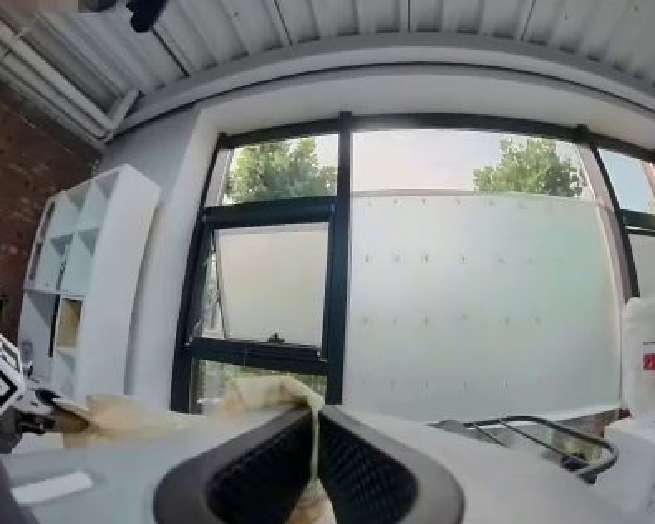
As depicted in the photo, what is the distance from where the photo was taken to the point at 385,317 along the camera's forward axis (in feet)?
3.938

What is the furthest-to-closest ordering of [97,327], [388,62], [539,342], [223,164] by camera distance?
[223,164] → [388,62] → [539,342] → [97,327]

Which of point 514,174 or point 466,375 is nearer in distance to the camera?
point 466,375

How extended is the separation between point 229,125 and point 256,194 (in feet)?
1.984

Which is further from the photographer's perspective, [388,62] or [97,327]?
[388,62]

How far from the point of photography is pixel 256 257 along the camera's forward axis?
1514 millimetres

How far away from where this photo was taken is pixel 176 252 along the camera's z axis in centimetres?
130.8

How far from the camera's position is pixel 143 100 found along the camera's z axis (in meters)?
1.558

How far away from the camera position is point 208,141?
61.58 inches

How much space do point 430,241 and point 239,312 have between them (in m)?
1.173

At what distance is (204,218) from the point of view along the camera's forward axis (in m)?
1.487

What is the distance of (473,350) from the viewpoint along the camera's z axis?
107.2 cm

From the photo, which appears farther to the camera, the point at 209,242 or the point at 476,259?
the point at 209,242

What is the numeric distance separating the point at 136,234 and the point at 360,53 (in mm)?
1547

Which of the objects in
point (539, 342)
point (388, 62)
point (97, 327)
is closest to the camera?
point (97, 327)

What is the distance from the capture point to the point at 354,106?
4.856 feet

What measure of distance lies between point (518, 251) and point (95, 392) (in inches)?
84.15

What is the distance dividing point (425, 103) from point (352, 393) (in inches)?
68.22

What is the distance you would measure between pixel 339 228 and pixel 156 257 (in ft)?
3.202

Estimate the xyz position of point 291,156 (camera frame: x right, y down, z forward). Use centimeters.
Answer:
(-23.9, -70.9, 161.1)

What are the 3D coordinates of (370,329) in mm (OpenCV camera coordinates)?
(215, 330, 1196)

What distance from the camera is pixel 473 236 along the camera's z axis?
4.046 ft

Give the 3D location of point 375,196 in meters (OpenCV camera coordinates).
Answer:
(0.274, -0.376, 1.405)
